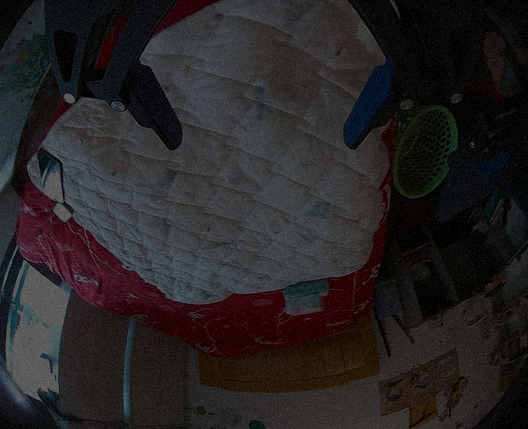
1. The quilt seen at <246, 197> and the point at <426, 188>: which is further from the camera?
The point at <426, 188>.
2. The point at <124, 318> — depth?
~1.396 metres.
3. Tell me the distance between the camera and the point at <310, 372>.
~1.279 metres.
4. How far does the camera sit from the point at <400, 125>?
~0.364 metres.
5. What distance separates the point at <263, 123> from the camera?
~0.238 metres.
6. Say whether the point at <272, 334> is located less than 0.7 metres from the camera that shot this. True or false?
False.
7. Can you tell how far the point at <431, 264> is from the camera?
~1.236 metres.
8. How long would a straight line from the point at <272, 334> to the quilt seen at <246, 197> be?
~1.328 metres.
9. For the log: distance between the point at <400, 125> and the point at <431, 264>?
~1.583 metres.
